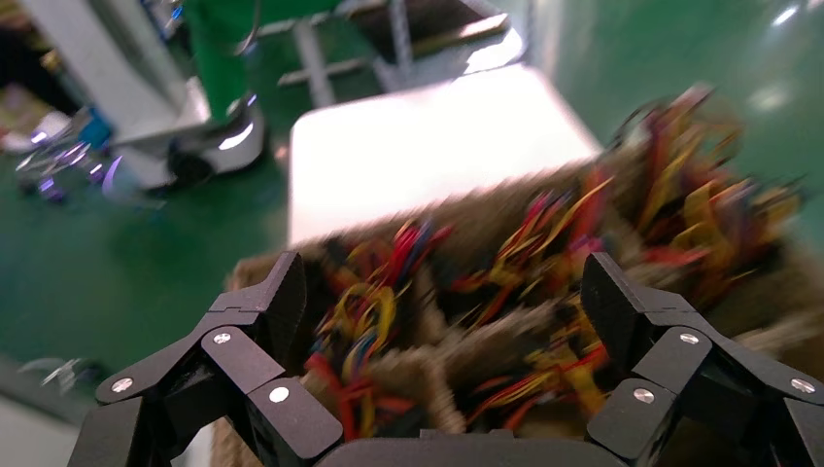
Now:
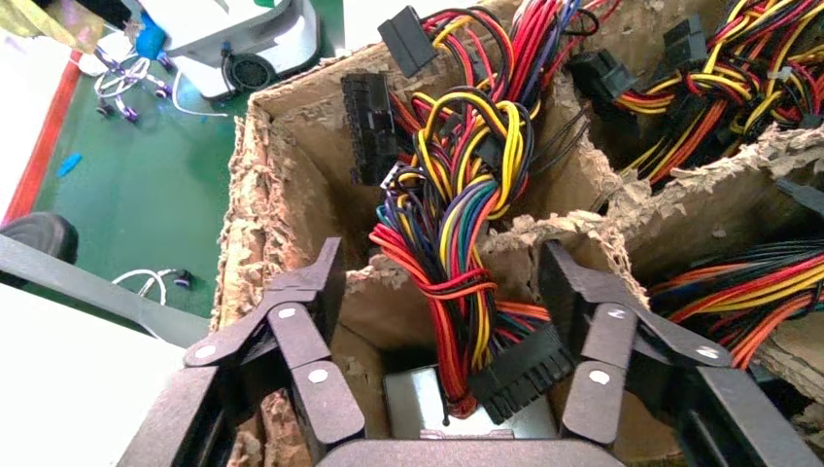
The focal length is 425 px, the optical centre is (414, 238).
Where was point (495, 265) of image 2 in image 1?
[375, 377]
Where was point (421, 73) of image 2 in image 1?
[343, 258]
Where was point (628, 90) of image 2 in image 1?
[457, 278]
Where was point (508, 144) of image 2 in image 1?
[385, 314]
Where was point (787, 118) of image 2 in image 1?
[542, 295]
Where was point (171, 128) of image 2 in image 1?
[97, 212]
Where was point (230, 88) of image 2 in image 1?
[169, 179]
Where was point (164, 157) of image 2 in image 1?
[87, 240]
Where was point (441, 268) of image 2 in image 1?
[346, 379]
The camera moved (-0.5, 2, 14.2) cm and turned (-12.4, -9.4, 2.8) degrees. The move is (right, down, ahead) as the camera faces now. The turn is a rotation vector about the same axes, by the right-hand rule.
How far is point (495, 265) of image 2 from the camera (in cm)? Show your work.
Match in image 1: (375, 377)
Lens distortion: small
Corrected for the turn = (375, 377) rotated by (12.4, 9.4, -2.8) degrees = (450, 280)
Parallax in x = 450 - 495 = -45 px
Pixels from centre = 450 - 414 = 36 px
Depth = (focal length × move right - pixels from centre × move ahead) / parallax = (425 × (-0.5) - 36 × 14.2) / (-45) = (-212.5 - 511.2) / (-45) = -723.7 / (-45) = 16.1 cm
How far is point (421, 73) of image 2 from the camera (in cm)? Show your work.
Match in image 1: (343, 258)
Lens distortion: small
Corrected for the turn = (343, 258) rotated by (12.4, 9.4, -2.8) degrees = (412, 167)
Parallax in y = 167 - 73 = 94 px
Pixels from centre = 167 - 238 = -71 px
Depth = (focal length × move down - pixels from centre × move ahead) / parallax = (425 × 2 - (-71) × 14.2) / 94 = (850 - (-1008.2)) / 94 = 1858.2 / 94 = 19.8 cm
